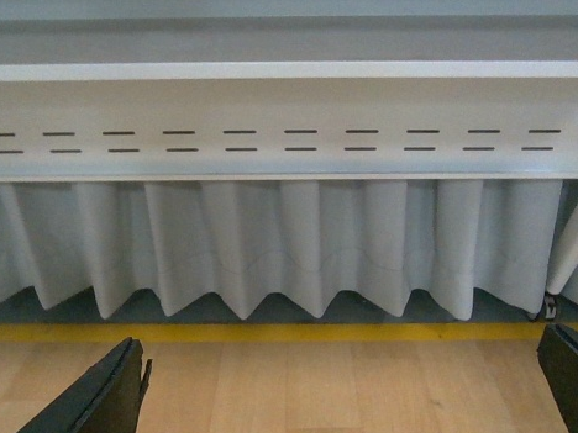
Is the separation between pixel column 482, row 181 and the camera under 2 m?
yes

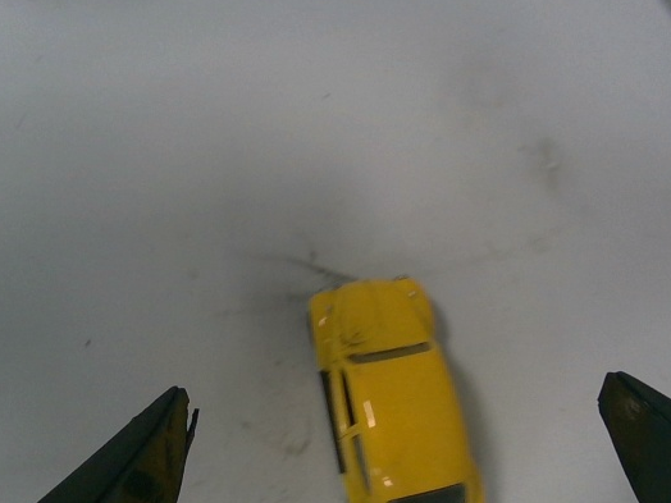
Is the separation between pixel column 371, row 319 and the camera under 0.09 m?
no

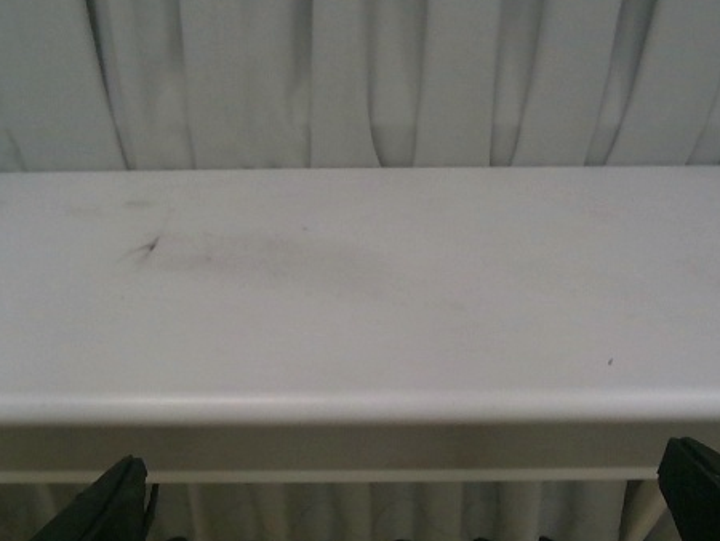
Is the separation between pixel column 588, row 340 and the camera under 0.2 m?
no

